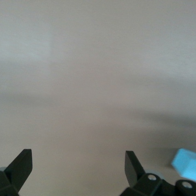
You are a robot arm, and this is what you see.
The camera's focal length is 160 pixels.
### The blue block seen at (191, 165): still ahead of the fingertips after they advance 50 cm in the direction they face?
no

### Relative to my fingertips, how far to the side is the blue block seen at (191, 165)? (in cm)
Measured left/right from the fingertips, the blue block seen at (191, 165) sits 29.6 cm to the right.

